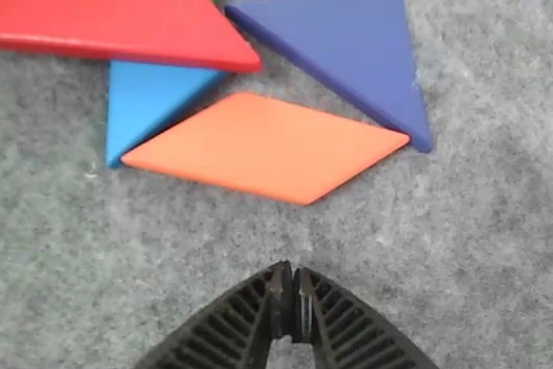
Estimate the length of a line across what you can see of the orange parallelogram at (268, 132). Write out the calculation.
True size: about 2.6 cm
Edge pixels: (255, 193), (276, 99)
Apparent size = sqrt((276 - 255)^2 + (193 - 99)^2) = 96 px
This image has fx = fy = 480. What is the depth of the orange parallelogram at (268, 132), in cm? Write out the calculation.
Depth = focal length * true size / apparent size = 480 * 2.6 / 96 = 13.0 cm
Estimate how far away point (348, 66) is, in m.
0.133
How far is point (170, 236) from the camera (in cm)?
13.1
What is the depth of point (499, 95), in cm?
15.1
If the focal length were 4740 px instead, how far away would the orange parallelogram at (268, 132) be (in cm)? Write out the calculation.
Depth = focal length * true size / apparent size = 4740 * 2.6 / 96 = 128.4 cm
